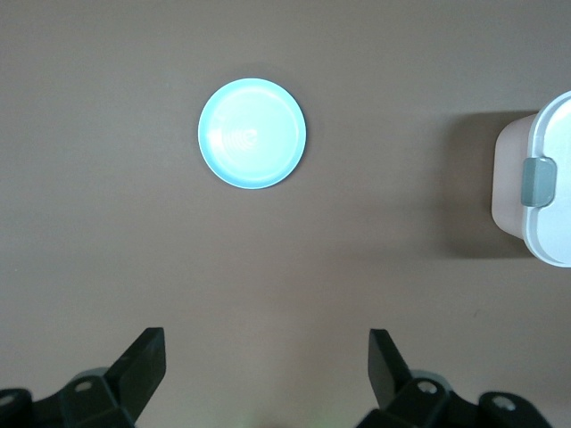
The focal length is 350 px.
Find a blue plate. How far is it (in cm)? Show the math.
Pixel: (252, 124)
Edge pixels: (252, 78), (252, 188)
Span in the image = 188 - 78 = 110 px
True span: about 18.6 cm
Depth = focal length * true span / span in the image = 350 * 18.6 / 110 = 59.2 cm
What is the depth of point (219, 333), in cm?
67.4
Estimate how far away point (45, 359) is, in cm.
69.8
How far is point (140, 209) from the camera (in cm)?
64.1
